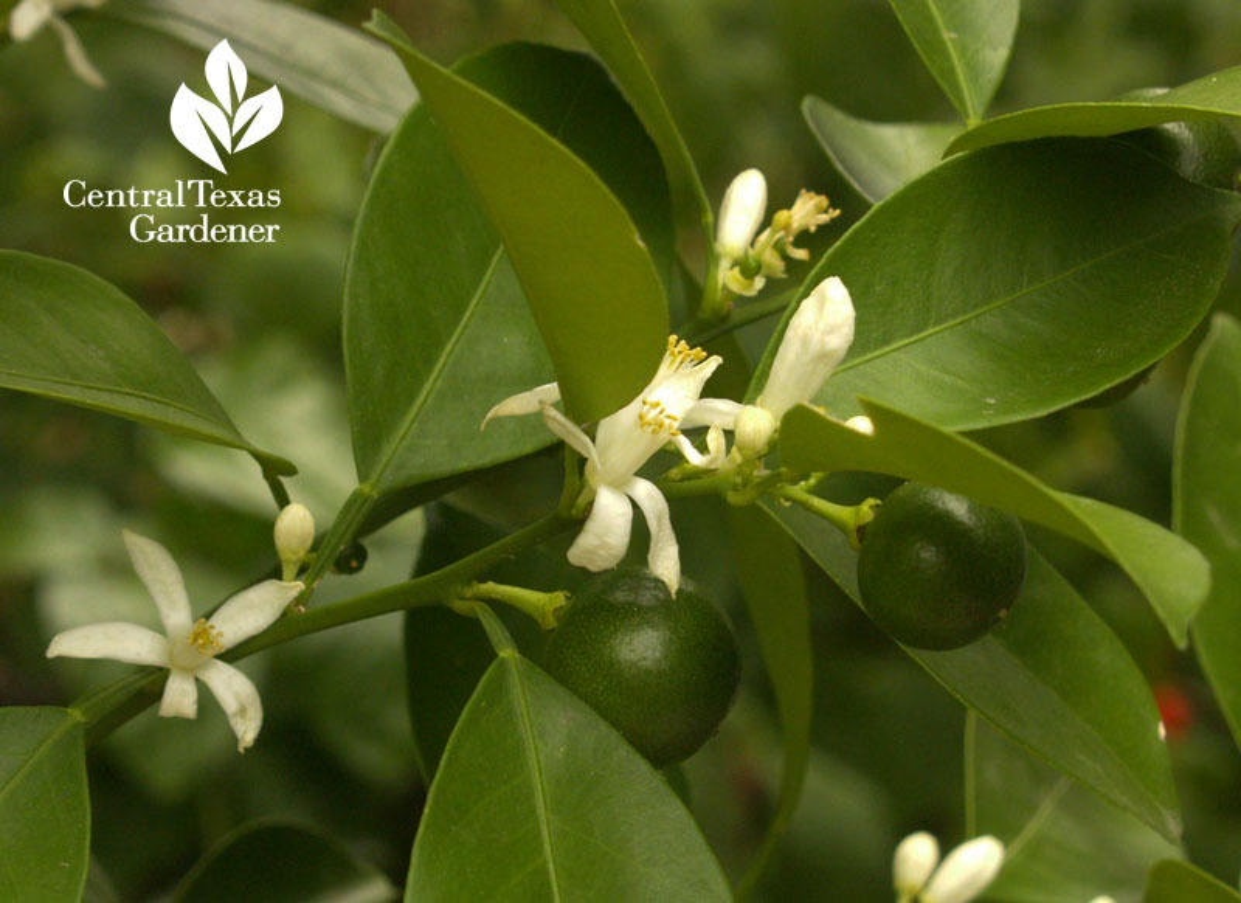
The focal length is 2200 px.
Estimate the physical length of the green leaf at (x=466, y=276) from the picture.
6.7 cm.
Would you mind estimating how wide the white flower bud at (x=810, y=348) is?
0.8 cm.
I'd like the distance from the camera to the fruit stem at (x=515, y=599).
28.5 cm.
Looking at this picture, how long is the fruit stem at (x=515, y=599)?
1.5 cm.
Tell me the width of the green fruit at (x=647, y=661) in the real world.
2.4 cm.
